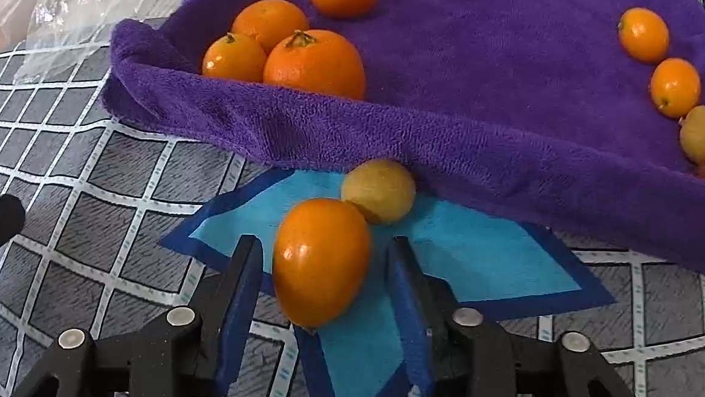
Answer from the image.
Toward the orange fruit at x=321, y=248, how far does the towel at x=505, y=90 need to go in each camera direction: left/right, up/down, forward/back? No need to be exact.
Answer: left 3 in, down 2 in, back 2 in
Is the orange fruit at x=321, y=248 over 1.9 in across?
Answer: nope
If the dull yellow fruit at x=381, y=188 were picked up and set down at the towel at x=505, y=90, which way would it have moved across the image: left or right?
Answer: right
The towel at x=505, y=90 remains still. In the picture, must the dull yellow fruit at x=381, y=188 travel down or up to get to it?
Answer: up
